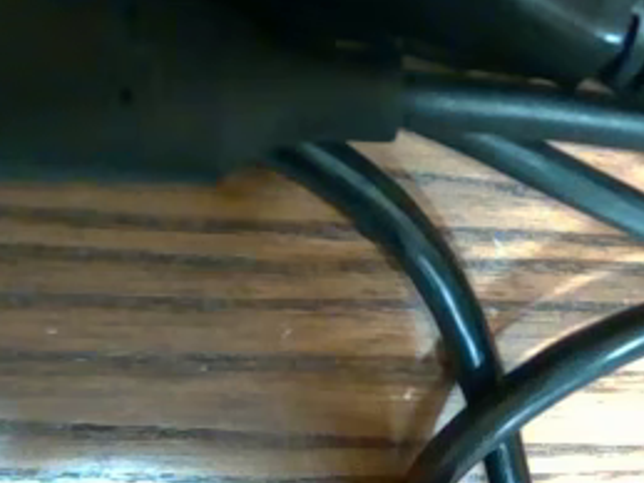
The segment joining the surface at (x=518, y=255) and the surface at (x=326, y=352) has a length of 2 cm.
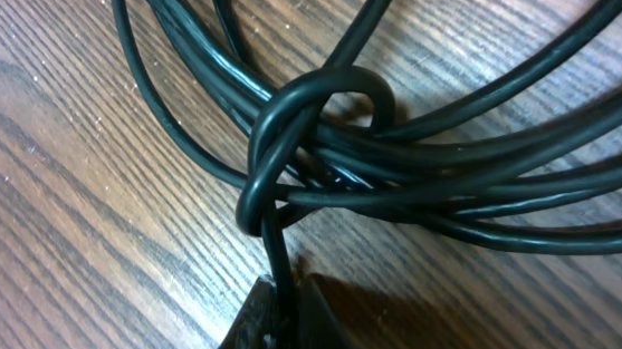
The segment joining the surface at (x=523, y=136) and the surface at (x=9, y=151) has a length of 17 cm.
